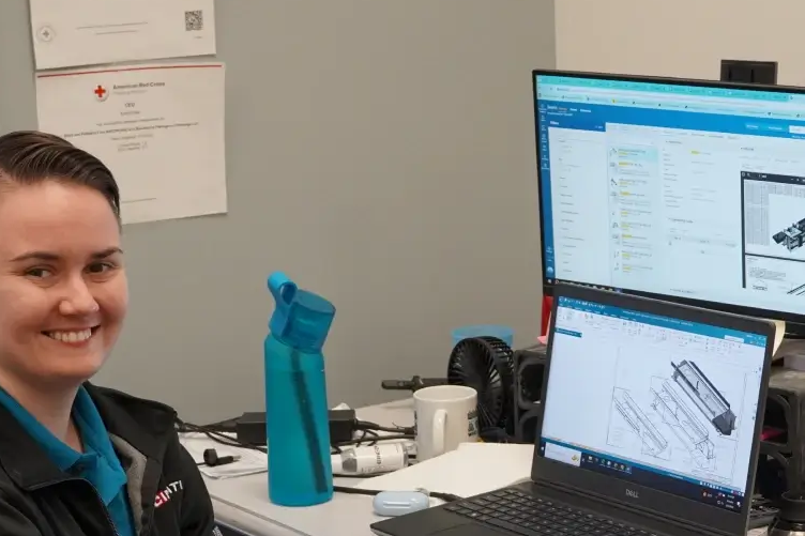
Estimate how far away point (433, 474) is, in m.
1.844
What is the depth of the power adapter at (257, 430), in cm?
208.2
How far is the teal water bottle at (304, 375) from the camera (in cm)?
176.3
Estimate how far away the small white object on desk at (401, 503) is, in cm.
172.0
